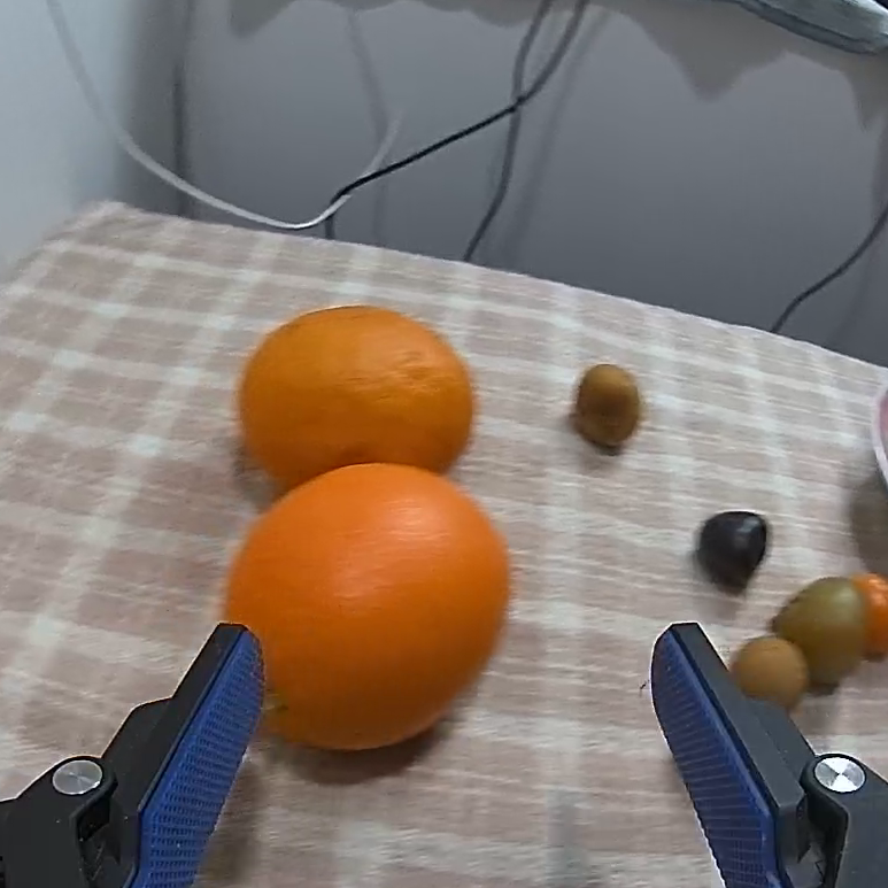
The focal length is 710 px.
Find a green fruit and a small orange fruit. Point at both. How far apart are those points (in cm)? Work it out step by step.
Green fruit: pixel (826, 618), depth ≈ 19.2 cm
Small orange fruit: pixel (372, 581), depth ≈ 14.1 cm
Gap across the image ≈ 13.3 cm
Depth gap = 19.2 - 14.1 = 5.1 cm
Total distance = √(gap across the image² + depth gap²) = √(13.3² + 5.1²) = 14.2 cm
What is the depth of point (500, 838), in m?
0.154
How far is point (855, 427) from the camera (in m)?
0.311
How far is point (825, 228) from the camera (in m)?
0.466
